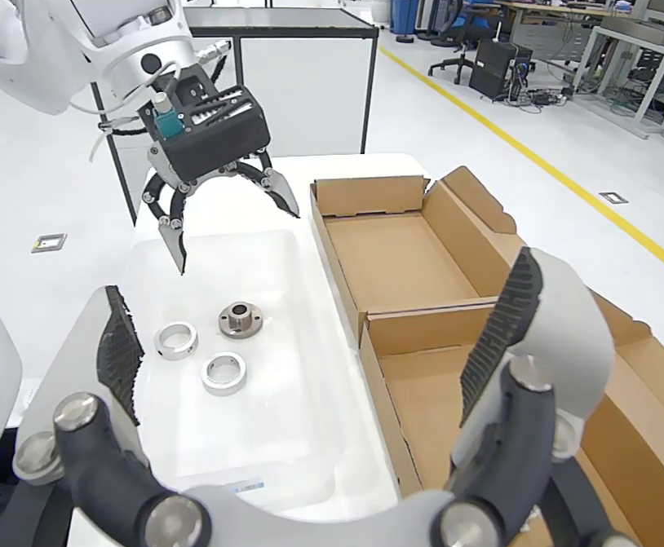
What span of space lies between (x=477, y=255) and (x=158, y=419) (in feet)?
1.551

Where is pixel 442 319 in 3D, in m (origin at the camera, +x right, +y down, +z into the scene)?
(0.125, 0.055, 0.467)

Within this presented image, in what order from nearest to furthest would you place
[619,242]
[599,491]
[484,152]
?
[599,491]
[619,242]
[484,152]

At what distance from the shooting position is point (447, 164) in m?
2.496

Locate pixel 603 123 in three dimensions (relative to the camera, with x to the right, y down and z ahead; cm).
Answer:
(229.8, -128.2, 324.9)

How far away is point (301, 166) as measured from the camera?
33.46 inches

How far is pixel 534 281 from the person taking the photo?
0.092 m

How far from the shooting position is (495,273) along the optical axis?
0.556 metres

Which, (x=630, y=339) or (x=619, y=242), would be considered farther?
(x=619, y=242)

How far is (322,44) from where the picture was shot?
1.016m

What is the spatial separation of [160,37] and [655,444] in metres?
0.548

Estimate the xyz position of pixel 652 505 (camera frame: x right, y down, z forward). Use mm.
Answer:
(281, 204, 334)

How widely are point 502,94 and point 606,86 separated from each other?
1.322 meters

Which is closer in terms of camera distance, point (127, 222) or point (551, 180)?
point (127, 222)

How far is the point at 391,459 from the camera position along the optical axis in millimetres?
382

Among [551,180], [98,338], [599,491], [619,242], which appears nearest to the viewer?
[98,338]

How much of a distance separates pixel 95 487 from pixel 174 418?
383mm

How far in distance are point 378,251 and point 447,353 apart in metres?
0.212

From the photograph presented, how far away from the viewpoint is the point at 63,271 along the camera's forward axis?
4.870 ft

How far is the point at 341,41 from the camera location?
1.019 meters

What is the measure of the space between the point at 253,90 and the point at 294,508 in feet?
3.330

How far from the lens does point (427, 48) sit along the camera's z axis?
15.640ft

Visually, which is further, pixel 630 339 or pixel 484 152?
pixel 484 152
